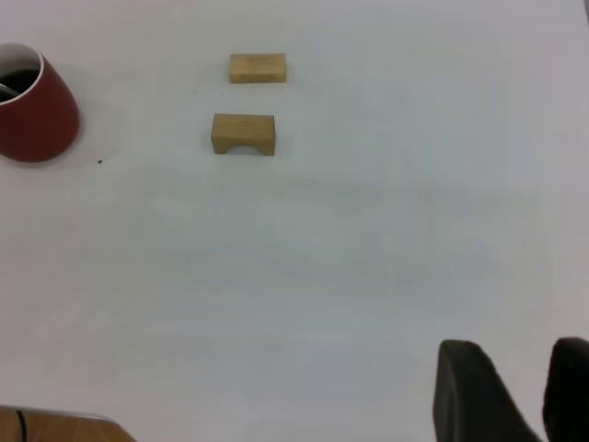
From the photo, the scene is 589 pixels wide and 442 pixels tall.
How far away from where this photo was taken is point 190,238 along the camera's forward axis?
520mm

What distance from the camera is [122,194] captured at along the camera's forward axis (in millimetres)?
542

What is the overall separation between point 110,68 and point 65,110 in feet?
0.30

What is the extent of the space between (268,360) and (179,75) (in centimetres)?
33.0

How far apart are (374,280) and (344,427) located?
0.424 feet

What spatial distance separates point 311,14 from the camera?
663 mm

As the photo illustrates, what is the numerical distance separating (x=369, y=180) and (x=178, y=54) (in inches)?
10.28

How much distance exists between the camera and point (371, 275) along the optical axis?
504mm

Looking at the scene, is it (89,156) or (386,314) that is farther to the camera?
(89,156)

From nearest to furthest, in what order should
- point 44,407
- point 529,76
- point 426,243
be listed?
point 44,407 < point 426,243 < point 529,76

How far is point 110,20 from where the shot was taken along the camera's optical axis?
652 mm

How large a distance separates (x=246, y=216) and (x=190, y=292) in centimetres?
9.0

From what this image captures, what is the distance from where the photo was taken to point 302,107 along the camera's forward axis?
59.6 centimetres

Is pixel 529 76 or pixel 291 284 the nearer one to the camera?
pixel 291 284

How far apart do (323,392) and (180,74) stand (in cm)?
37.1

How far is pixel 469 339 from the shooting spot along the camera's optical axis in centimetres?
47.8

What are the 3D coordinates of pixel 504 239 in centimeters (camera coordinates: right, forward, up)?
(20.0, 52.4, -1.3)

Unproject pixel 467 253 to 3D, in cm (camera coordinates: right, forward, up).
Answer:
(16.4, 51.7, -2.6)

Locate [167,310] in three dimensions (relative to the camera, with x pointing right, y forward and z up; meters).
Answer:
(-0.106, 0.486, -0.074)

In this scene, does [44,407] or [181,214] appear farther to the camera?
[181,214]

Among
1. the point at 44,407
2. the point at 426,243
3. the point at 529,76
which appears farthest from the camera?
the point at 529,76

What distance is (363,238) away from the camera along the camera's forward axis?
20.56 inches

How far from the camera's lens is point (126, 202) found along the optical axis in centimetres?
53.8
